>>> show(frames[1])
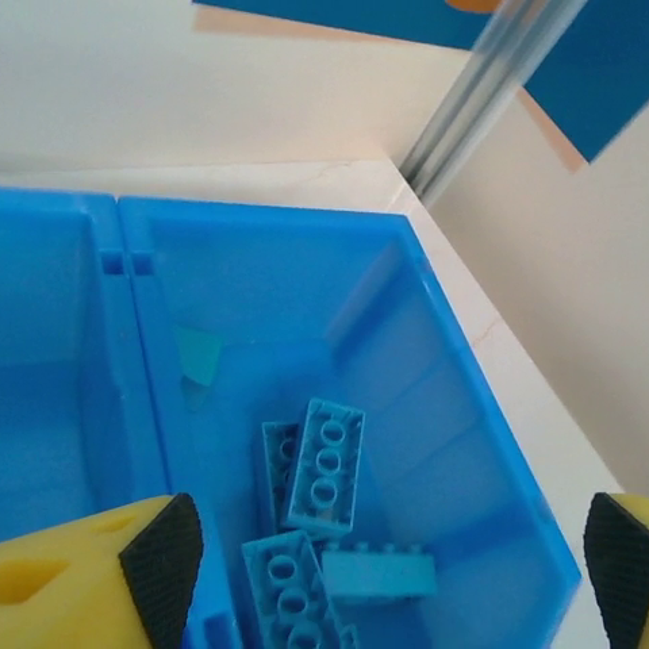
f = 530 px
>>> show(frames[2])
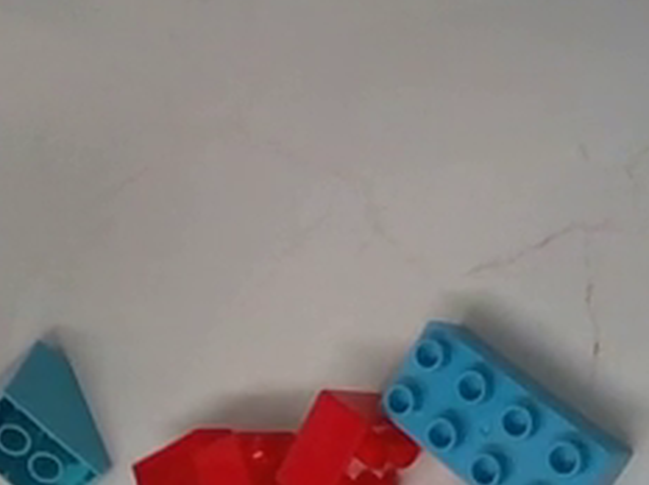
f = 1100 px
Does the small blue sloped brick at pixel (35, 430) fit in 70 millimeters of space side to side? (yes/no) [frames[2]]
yes
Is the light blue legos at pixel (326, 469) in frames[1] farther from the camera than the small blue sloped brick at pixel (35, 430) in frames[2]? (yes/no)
no
